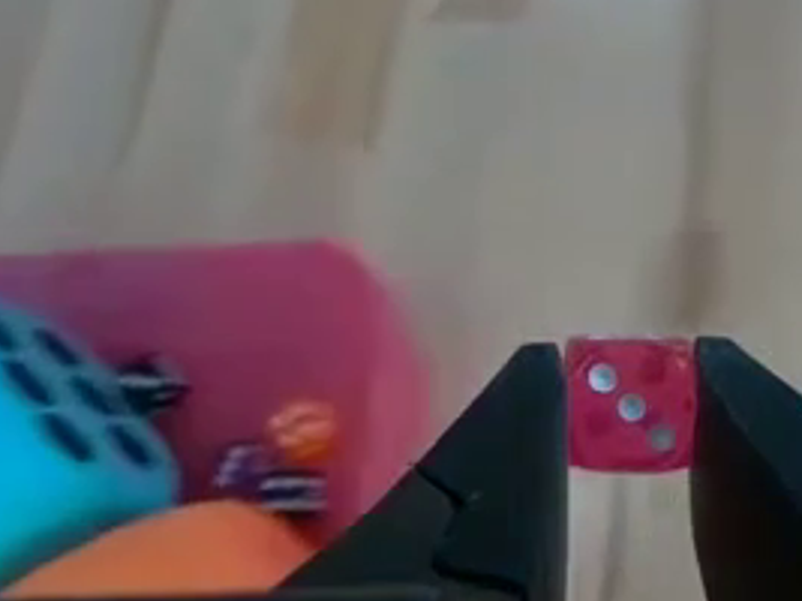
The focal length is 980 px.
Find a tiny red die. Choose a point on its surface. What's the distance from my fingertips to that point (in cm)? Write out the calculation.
Where the fingertips would meet: at (643, 402), depth ≈ 10.9 cm
Tiny red die: at (632, 374), depth ≈ 10.3 cm
Forward = object depth − fingertip depth = 10.3 − 10.9 = -0.6 cm
Right of the fingertips ≈ -0.2 cm
Down from the fingertips ≈ -0.4 cm
Distance = √(forward² + right² + down²) = √((-0.6)² + (-0.2)² + (-0.4)²) = 0.7 cm
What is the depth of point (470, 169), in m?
0.309
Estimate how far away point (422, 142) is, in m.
0.314
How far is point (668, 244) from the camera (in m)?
0.292
